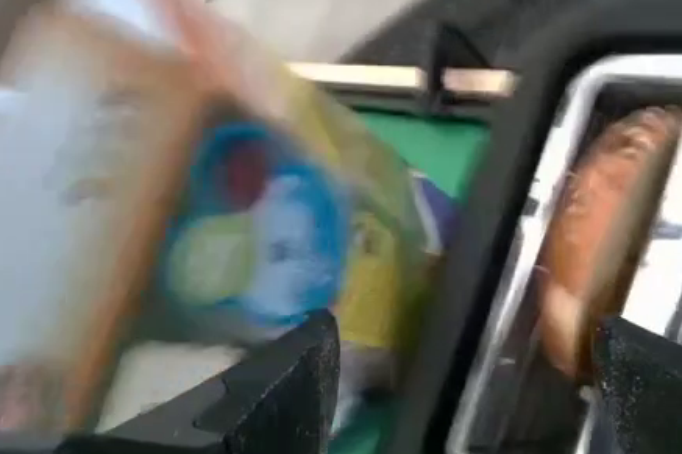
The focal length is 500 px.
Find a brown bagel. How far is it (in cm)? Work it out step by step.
Location: (614, 184)
Edge pixels: (553, 364), (641, 109)
Size in pixels = √((641 − 553)² + (364 − 109)²) = 270 px
Actual size ≈ 8.5 cm
Depth = focal length × actual size ÷ size in pixels = 500 × 8.5 ÷ 270 = 15.7 cm
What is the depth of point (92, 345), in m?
0.097
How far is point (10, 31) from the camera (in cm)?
8.8
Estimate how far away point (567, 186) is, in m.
0.160
